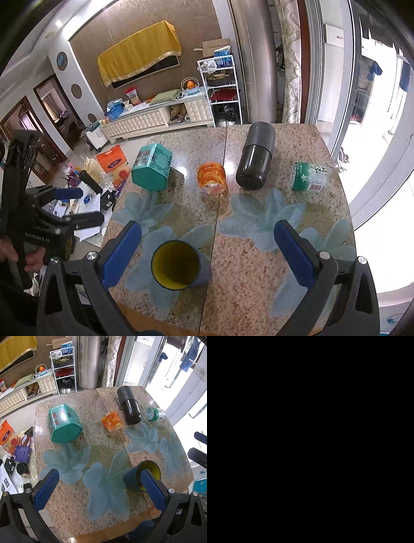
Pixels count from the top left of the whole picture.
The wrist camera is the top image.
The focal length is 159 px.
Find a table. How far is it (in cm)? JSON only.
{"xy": [259, 258], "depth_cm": 26.7}
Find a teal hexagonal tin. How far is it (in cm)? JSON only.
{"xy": [153, 168], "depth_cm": 36.2}
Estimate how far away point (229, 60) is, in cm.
113.6
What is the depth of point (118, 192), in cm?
83.0
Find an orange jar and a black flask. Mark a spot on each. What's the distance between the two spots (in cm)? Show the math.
Orange jar: pixel (211, 178), depth ≈ 34.3 cm
Black flask: pixel (255, 160), depth ≈ 33.5 cm
Difference across the image ≈ 10.3 cm
Depth difference = 34.3 - 33.5 = 0.8 cm
Straight-line distance = √(difference across the image² + depth difference²) = √(10.3² + 0.8²) = 10.3 cm
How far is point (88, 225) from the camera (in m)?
0.13
